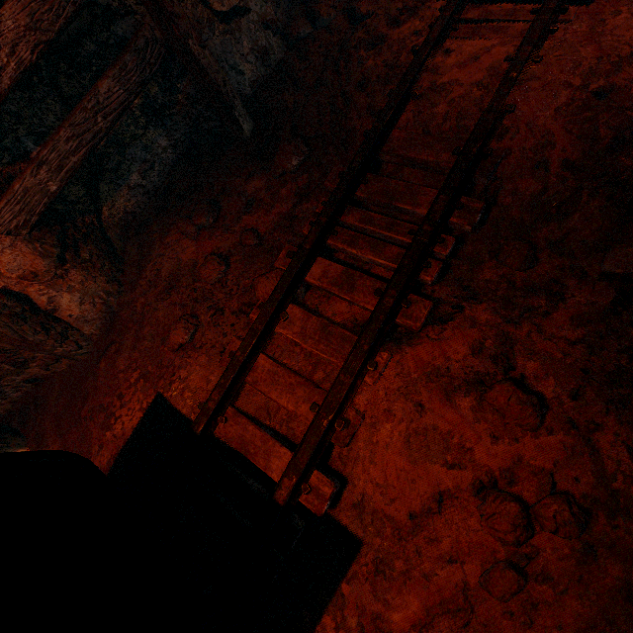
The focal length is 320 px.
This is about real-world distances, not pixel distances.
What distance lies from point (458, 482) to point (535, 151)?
7.08 feet

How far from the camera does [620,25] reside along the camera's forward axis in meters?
2.20

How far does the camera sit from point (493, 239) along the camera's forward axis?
7.16 feet

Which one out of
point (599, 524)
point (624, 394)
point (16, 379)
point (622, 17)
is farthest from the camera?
point (16, 379)

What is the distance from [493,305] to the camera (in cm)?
200

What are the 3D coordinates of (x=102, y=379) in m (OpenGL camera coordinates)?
(-1.82, -0.53, -2.69)

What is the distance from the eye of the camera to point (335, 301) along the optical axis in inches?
91.3

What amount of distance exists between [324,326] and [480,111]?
1914 millimetres

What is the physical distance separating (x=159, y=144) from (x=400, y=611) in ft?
14.0

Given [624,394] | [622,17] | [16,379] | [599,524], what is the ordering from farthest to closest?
[16,379] → [622,17] → [624,394] → [599,524]

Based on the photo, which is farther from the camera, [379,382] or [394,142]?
[394,142]

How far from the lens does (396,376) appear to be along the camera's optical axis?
1919mm

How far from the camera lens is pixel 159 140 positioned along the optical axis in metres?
3.29

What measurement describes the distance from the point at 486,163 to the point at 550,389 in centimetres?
149

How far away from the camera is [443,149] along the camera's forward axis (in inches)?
89.7

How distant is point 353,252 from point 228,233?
1312 millimetres

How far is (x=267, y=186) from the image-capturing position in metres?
3.03

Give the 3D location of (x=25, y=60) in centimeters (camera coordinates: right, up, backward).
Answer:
(-187, 164, -203)

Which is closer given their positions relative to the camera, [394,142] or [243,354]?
[243,354]

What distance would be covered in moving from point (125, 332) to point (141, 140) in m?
1.94

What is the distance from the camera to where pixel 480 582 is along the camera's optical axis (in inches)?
62.7

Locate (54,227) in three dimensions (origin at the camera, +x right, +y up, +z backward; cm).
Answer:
(-215, 73, -260)
